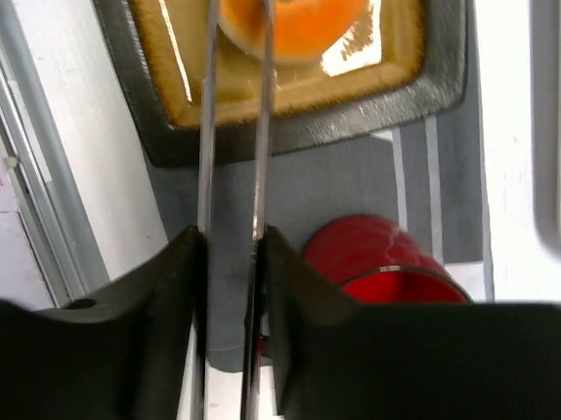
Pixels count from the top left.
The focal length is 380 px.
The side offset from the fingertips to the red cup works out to 6.9 centimeters to the right.
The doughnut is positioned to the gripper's right.
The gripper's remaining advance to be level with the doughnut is 9.2 centimeters.
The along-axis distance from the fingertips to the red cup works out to 1.7 centimeters.
